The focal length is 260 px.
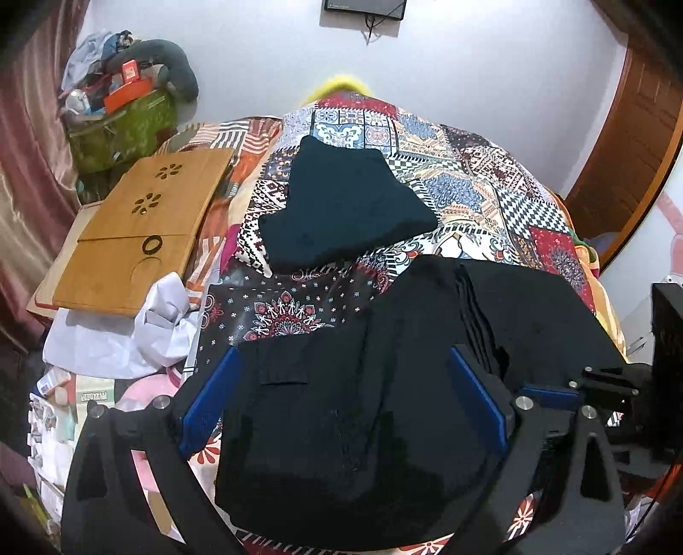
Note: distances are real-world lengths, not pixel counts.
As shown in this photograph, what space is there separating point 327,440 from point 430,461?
0.257 ft

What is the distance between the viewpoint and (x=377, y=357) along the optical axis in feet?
0.688

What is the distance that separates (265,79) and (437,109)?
102.7 centimetres

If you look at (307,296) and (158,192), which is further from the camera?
(158,192)

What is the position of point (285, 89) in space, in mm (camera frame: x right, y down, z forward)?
(-316, -1029, 1160)

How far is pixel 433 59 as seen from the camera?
103.8cm

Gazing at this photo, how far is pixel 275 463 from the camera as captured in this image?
0.158 meters

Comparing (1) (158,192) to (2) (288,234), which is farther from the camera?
(1) (158,192)

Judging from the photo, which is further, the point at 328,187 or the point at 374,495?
the point at 328,187

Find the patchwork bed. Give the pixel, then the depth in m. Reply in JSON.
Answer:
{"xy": [491, 171], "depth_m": 0.564}

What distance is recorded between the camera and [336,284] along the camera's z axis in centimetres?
36.1

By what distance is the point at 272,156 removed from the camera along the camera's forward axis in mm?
556

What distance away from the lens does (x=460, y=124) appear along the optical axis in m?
1.380

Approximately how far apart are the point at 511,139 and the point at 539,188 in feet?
4.429

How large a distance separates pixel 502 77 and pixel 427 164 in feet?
4.490

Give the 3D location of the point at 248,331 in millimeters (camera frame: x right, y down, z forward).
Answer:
(-102, 61, 266)

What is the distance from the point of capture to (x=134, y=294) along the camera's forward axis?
0.319 m

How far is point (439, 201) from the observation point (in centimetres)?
41.8
